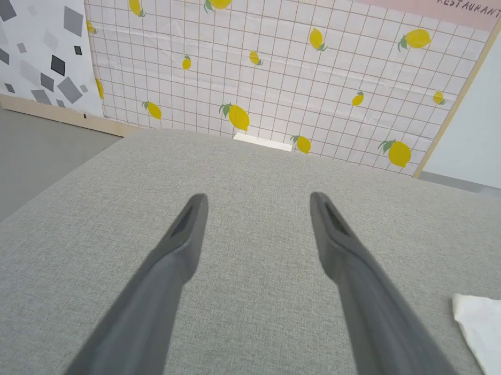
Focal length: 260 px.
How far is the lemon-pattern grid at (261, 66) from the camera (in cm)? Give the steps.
True size: about 122.1 cm
Opposite edges: (90, 35), (454, 101)
Size in the image = sqrt((454 - 90)^2 + (101 - 35)^2) = 370 px
Distance = focal length * true size / size in the image = 260 * 122.1 / 370 = 85.8 cm
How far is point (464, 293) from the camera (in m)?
0.245
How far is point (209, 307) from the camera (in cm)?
20.7
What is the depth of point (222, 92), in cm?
91.0
